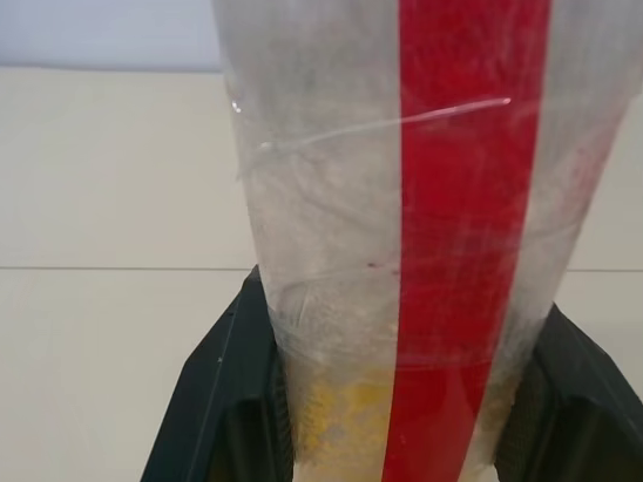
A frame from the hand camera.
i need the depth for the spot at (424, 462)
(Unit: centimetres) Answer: 7 cm.
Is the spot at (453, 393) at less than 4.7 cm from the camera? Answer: No.
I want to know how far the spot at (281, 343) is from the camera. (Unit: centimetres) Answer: 6 cm.
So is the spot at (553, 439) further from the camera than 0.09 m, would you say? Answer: No.
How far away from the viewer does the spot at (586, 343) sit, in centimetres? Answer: 6 cm.
